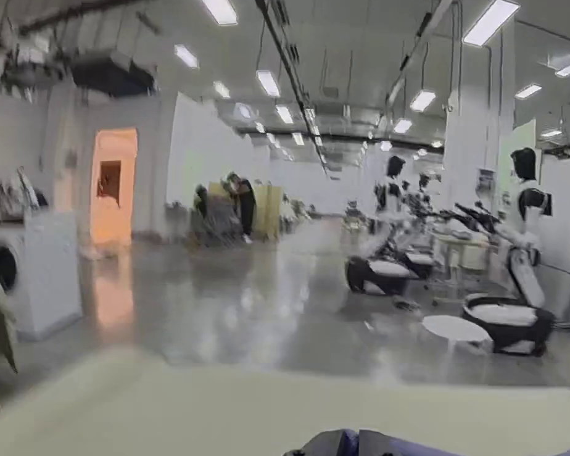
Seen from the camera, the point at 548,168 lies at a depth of 3.34 metres.
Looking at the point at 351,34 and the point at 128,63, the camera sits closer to the point at 128,63.
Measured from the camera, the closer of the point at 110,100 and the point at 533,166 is the point at 533,166.
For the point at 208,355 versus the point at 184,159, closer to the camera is the point at 208,355.
